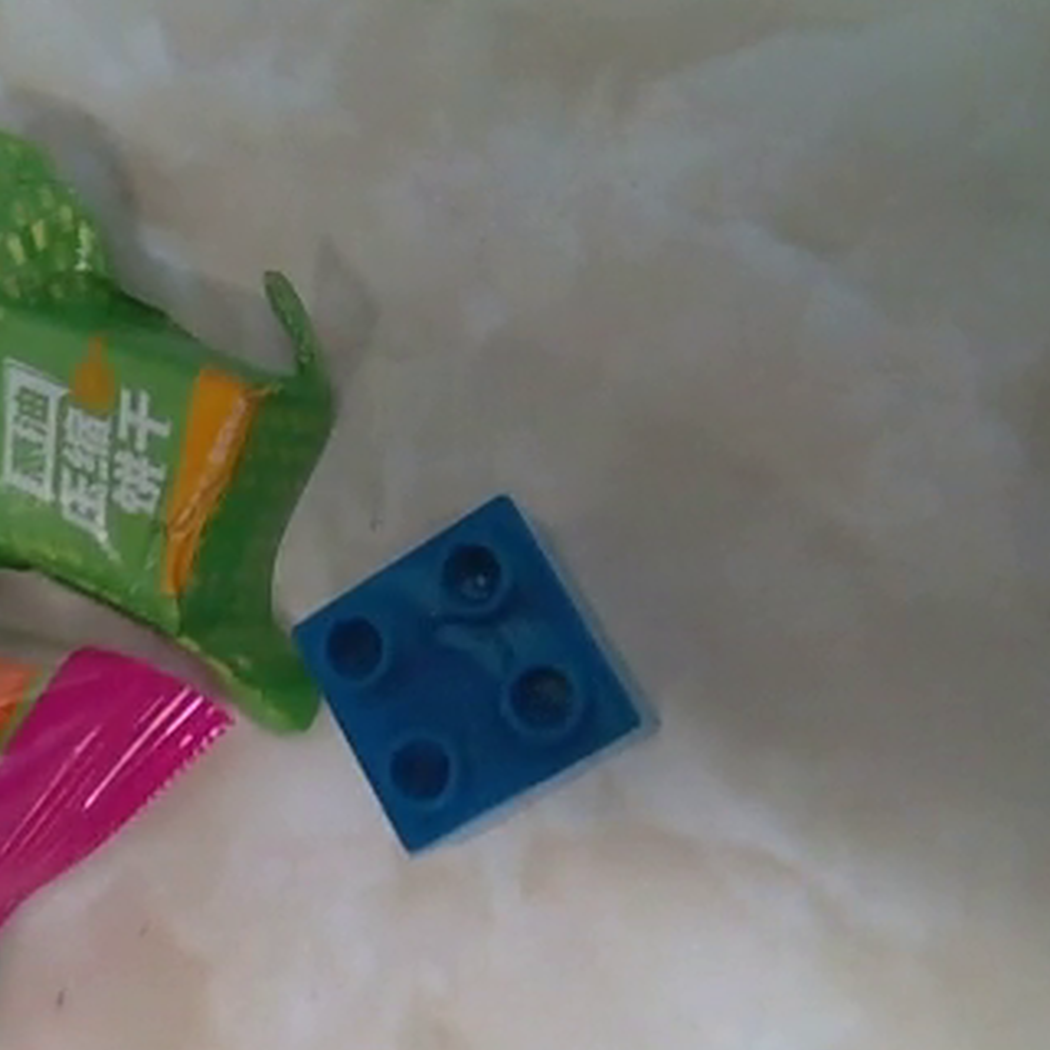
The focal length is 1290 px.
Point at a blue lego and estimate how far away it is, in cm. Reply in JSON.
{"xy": [472, 675], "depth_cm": 14.9}
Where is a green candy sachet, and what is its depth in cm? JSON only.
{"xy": [99, 466], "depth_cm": 16.7}
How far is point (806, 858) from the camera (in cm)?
15.3
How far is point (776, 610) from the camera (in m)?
0.157
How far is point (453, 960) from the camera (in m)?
0.167
